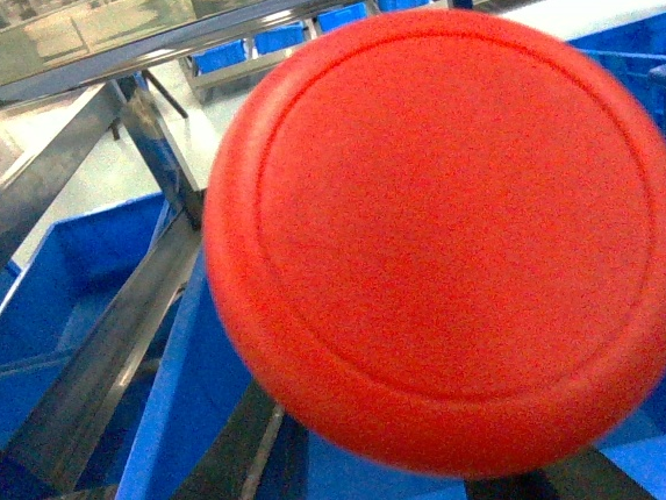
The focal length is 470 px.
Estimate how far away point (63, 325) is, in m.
1.118
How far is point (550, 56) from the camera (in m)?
0.070
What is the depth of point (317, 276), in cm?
6.5
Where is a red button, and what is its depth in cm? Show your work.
Location: (450, 234)
Opposite edges: (369, 457), (531, 29)
Apparent size = sqrt((531 - 369)^2 + (457 - 29)^2) = 458 px
True size: about 6.6 cm
Distance from the camera = focal length * true size / apparent size = 470 * 6.6 / 458 = 6.8 cm
